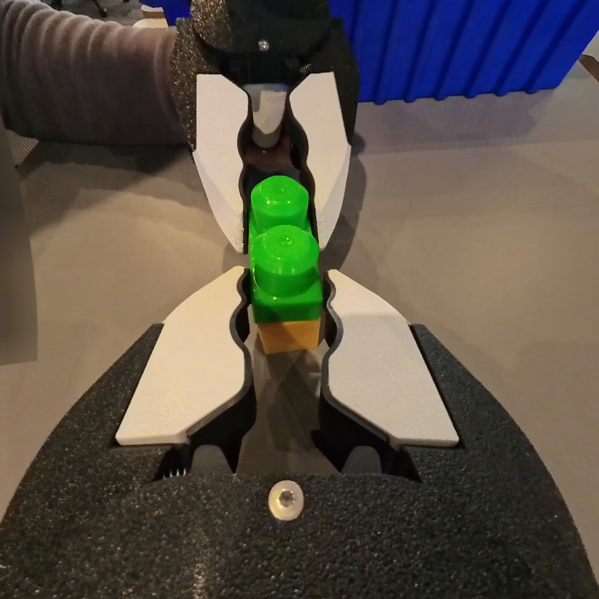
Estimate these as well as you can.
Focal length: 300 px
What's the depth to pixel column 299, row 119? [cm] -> Around 15.2 cm.
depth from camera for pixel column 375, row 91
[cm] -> Roughly 30.5 cm.
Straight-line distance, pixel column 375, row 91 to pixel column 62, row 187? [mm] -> 313 mm
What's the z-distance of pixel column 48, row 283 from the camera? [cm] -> Pixel column 48, row 283 sits about 20.0 cm away.
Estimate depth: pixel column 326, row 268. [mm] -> Its depth is about 207 mm.
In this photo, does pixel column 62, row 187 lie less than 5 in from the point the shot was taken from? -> No.
